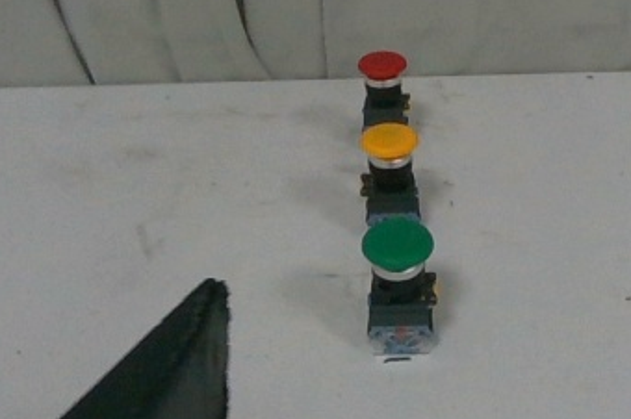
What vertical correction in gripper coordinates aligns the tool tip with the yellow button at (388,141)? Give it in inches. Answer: In the end effector's frame, the vertical correction needed to align with the yellow button at (388,141) is 7.3 inches down.
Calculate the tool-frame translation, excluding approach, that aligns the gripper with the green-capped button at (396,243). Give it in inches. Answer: To line the gripper up with the green-capped button at (396,243) in its own frame, it should move 0.4 inches to the left and 7.2 inches down.
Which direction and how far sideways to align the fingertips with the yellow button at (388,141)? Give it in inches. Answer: The left/right gap between the gripper fingers and the yellow button at (388,141) measures 0.6 inches to the left.
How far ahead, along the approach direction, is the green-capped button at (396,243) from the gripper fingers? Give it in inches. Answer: Moving straight along its axis, the tool tip reaches the level of the green-capped button at (396,243) after 9.1 inches.
